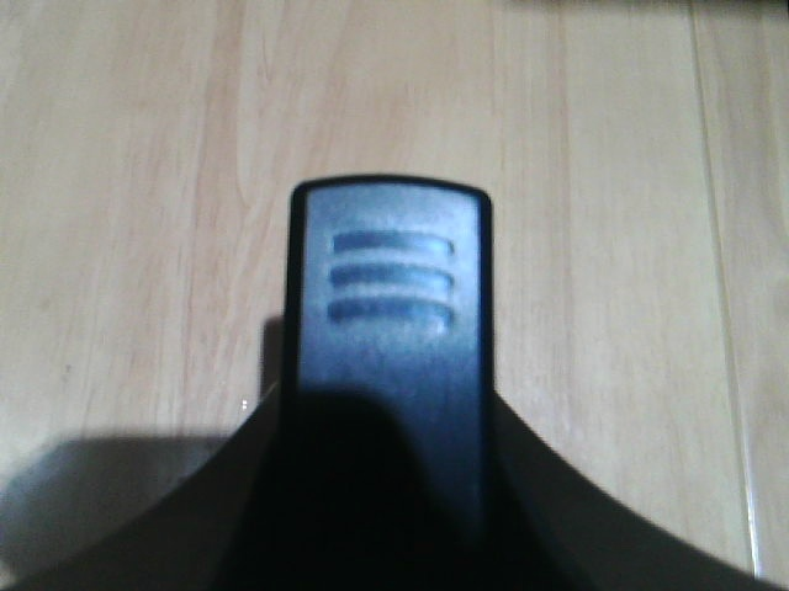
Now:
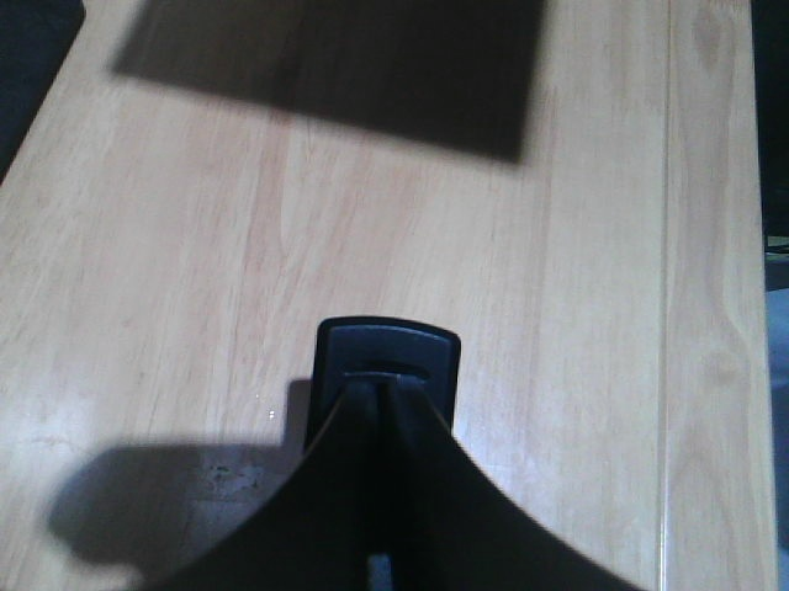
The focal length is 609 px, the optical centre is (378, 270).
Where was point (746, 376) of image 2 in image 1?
out of view
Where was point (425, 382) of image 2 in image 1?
moved
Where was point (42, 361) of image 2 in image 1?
out of view
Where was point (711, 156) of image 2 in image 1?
[746, 57]
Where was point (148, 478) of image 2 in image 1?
[86, 502]
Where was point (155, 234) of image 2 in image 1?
[76, 190]
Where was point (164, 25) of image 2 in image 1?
out of view
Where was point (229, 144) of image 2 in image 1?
[165, 75]
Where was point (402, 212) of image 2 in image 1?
[388, 143]
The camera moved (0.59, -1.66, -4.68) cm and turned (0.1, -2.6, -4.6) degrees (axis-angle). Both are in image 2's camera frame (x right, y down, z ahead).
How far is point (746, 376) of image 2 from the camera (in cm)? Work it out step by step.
In image 1: out of view, so can't triangulate
Estimated depth ≈ 22.5 cm
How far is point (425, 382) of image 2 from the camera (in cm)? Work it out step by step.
In image 1: it moved, so can't triangulate
Estimated depth ≈ 12.4 cm
